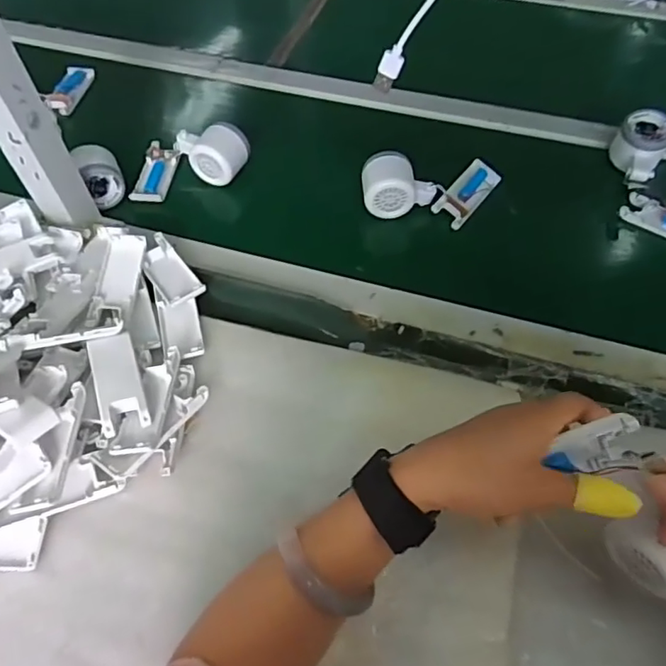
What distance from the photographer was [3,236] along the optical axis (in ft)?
1.903

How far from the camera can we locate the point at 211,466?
470 millimetres

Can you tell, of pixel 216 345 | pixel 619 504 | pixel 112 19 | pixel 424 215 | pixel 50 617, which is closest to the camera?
pixel 619 504

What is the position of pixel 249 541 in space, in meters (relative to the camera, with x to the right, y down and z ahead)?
(-0.064, 0.160, 0.430)

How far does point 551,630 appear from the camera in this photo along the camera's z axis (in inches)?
16.13

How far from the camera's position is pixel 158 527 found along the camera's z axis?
44.9 cm

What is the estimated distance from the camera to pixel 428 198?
25.59 inches

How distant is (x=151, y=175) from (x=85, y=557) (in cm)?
44.8

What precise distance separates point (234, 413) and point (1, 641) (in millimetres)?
234

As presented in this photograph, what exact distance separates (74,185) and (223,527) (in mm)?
394

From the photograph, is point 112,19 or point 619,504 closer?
point 619,504

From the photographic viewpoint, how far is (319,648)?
1.122 ft

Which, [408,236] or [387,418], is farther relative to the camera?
[408,236]

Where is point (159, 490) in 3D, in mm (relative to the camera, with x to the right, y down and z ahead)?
(-143, 129, 462)

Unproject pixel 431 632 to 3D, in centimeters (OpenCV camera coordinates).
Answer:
(7.0, 21.5, 40.3)

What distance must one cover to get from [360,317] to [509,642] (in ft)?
1.002

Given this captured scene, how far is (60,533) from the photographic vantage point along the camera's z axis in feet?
1.467

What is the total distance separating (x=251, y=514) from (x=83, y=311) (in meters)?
0.263

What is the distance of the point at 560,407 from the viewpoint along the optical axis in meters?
0.360

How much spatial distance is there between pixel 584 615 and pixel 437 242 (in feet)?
1.343

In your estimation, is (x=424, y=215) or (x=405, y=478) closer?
(x=405, y=478)

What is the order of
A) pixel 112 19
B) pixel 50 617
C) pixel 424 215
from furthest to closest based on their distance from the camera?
pixel 112 19 > pixel 424 215 > pixel 50 617

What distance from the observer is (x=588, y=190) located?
2.398ft
